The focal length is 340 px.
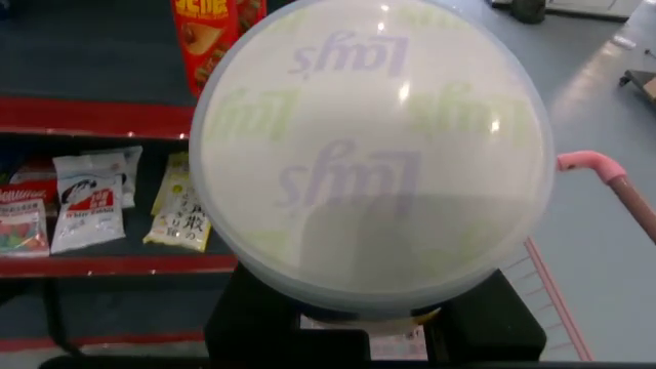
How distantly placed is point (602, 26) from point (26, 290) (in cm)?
494.5

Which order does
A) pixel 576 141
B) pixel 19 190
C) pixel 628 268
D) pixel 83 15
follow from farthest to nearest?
1. pixel 576 141
2. pixel 628 268
3. pixel 19 190
4. pixel 83 15

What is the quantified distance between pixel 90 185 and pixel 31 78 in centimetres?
39.8

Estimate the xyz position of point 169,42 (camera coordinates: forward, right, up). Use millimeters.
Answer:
(492, -227, 213)

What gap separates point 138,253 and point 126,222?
84 mm

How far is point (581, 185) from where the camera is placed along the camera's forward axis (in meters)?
1.80

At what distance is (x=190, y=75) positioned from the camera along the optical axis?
39.2 cm

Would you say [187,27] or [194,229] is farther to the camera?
[194,229]

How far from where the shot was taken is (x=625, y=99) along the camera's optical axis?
8.334 ft

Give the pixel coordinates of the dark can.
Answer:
(374, 154)

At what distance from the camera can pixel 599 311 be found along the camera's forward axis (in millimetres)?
1434

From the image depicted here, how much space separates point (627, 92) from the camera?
2.60 metres

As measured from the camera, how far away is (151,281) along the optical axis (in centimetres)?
106.1

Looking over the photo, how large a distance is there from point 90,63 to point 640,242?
2263 mm

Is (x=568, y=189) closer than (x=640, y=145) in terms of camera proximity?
Yes

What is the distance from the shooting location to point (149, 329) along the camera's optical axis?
100.3 centimetres

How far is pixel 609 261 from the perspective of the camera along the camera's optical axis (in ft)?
5.18

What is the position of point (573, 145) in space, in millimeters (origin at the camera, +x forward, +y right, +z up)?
(2103, 1548, 272)
